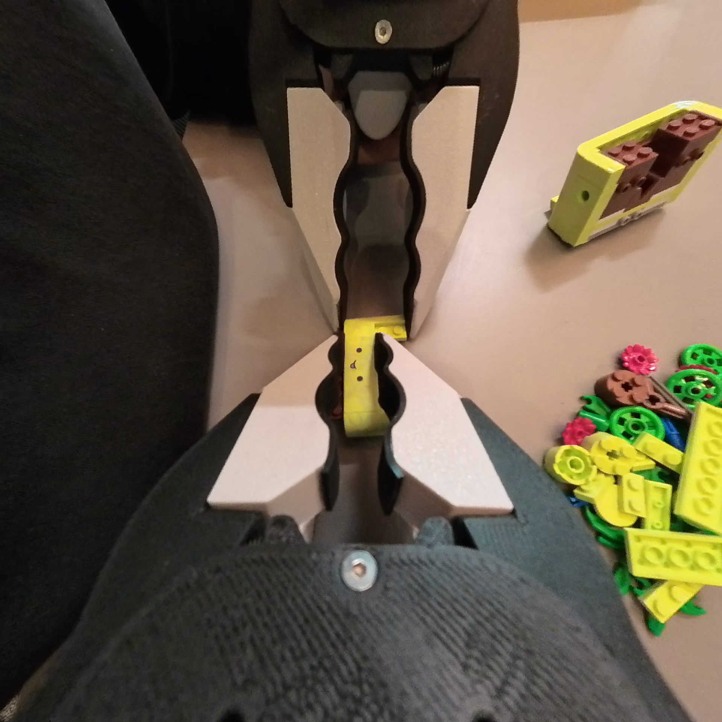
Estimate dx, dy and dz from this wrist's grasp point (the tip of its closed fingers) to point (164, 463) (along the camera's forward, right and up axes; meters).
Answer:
(-0.021, -0.085, -0.059)

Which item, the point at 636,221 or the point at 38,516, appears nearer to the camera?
the point at 38,516

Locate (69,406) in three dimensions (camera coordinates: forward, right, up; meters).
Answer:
(0.112, -0.108, -0.017)

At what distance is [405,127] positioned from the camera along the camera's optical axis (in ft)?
0.394

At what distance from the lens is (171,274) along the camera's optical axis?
0.154 m

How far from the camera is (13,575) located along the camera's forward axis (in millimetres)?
92

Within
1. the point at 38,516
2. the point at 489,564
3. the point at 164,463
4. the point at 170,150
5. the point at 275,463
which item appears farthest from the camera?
the point at 170,150

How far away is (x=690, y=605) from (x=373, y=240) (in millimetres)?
216

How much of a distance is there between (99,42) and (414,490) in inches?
8.39

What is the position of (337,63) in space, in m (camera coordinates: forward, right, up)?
(0.109, -0.009, 0.107)

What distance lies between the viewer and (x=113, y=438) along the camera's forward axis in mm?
119

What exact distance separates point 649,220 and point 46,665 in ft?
1.219

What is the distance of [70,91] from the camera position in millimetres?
119

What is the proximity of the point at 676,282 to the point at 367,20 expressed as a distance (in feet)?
0.619

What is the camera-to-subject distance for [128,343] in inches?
5.16

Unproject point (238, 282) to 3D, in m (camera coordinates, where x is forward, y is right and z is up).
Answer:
(0.187, -0.075, 0.048)

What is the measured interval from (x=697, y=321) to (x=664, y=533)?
108 mm

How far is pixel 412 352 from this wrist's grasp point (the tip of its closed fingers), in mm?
31

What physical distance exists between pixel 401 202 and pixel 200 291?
0.134 metres

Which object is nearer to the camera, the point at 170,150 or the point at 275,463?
the point at 275,463

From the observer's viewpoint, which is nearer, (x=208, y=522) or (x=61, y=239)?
(x=208, y=522)

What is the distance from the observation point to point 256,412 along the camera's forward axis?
0.283 feet

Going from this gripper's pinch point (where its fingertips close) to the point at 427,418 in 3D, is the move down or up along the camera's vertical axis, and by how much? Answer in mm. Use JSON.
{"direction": "down", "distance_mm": 31}

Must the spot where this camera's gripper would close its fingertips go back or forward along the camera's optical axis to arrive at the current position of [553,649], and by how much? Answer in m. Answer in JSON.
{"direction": "back", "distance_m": 0.111}

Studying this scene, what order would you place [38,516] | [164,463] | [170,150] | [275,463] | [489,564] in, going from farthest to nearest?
[170,150], [164,463], [38,516], [275,463], [489,564]

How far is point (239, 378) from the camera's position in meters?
0.167

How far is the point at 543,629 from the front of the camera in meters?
0.044
